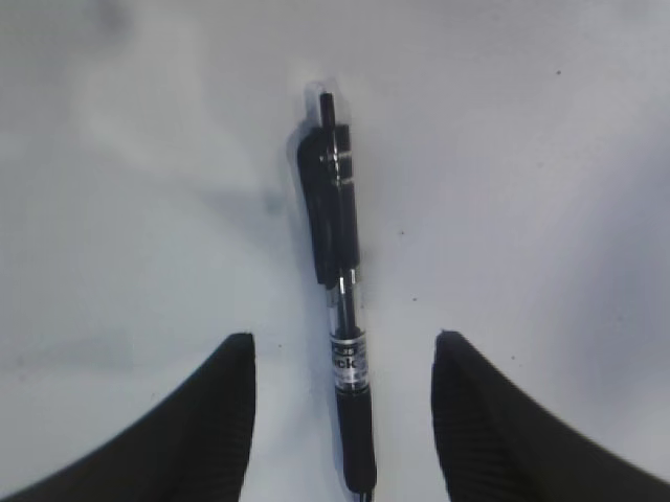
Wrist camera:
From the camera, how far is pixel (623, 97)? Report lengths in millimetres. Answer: 153
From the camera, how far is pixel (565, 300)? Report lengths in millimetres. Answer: 170
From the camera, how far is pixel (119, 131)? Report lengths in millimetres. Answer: 152
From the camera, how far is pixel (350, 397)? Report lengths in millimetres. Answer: 168
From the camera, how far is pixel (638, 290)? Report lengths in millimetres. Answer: 169
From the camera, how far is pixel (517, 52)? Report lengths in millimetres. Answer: 149
